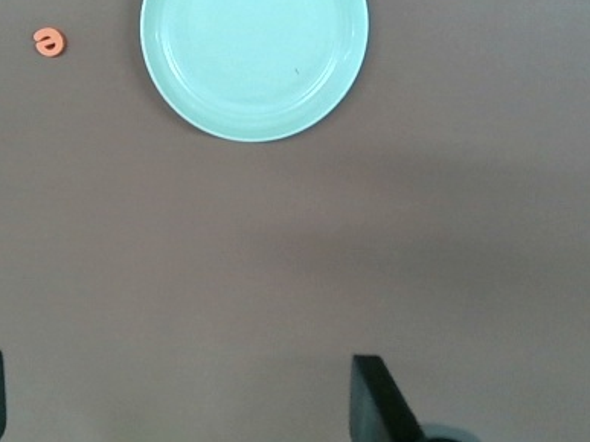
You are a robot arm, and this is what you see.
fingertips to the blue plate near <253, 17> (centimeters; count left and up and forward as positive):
[-4.3, +13.8, +38.3]
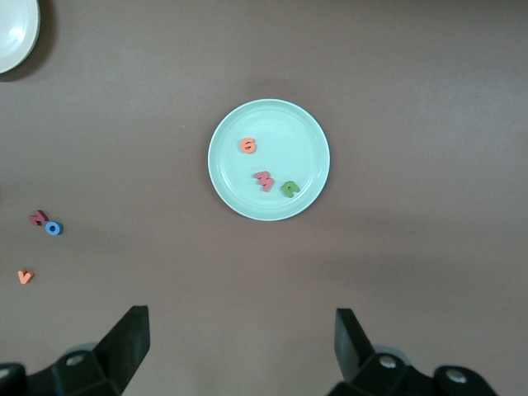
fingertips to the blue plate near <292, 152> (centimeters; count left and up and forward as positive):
[-5.9, +9.5, +38.5]
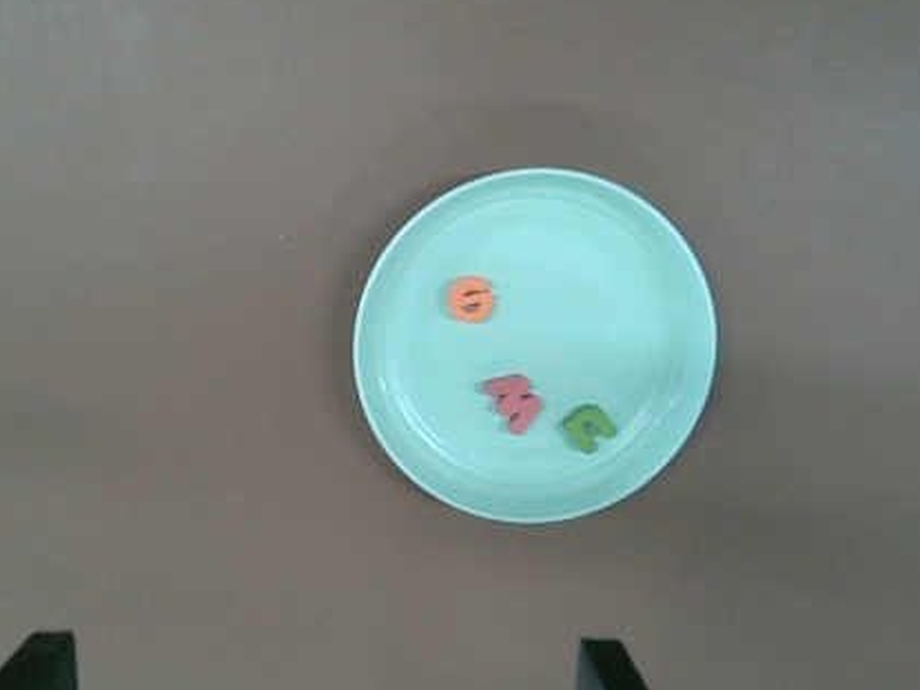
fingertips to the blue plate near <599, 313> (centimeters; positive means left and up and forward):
[-13.1, +4.0, +32.6]
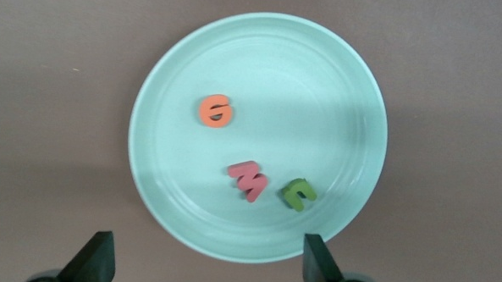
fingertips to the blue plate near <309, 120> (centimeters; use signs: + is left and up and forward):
[-7.4, +4.9, +11.1]
